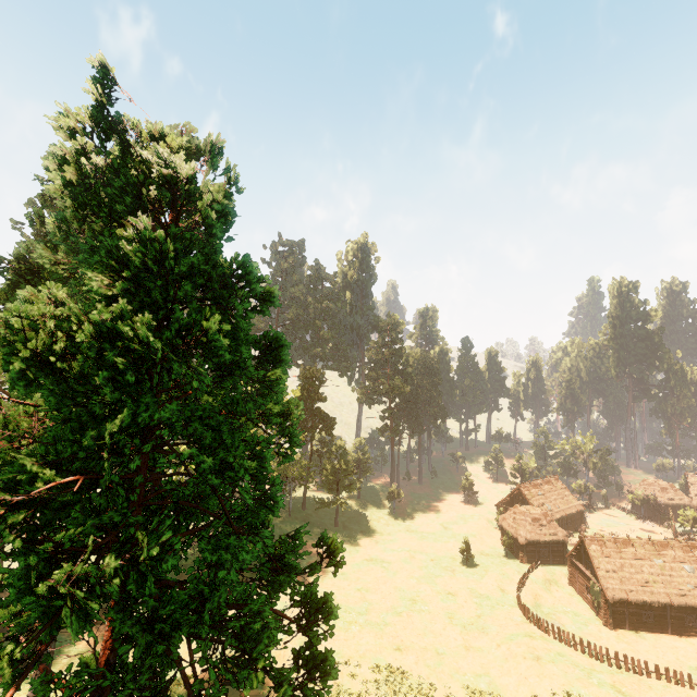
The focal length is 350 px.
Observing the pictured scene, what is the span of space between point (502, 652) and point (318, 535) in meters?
28.8

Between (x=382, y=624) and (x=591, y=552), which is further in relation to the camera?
(x=591, y=552)

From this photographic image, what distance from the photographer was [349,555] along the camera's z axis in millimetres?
49062

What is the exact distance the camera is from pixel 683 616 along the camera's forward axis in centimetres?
3631

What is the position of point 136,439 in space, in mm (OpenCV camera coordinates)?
(-4276, 1836, 7035)

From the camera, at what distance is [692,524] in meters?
55.1

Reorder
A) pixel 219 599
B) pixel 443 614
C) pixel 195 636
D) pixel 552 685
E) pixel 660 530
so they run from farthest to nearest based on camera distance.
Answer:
pixel 660 530 → pixel 443 614 → pixel 552 685 → pixel 195 636 → pixel 219 599

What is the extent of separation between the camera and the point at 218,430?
9.88 meters

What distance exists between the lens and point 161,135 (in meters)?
9.79

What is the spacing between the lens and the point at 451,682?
2814 cm

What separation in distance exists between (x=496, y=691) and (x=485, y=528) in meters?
33.3

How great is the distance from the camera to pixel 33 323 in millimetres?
6863

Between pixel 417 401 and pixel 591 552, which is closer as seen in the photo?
pixel 591 552

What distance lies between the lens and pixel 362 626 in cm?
3431

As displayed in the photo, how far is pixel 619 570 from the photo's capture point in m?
38.8

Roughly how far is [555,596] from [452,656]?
19.9 metres

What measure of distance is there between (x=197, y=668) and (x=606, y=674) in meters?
32.9

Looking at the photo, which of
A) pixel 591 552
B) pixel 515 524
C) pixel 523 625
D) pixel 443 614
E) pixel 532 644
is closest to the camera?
pixel 532 644

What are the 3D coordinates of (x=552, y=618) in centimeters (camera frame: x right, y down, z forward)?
(2261, 2985, 3859)

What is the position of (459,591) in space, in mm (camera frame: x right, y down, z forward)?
(13064, 28767, 41188)

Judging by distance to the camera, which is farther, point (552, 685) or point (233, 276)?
point (552, 685)

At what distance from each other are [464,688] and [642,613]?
23746 mm

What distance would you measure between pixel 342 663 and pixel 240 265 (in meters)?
35.4
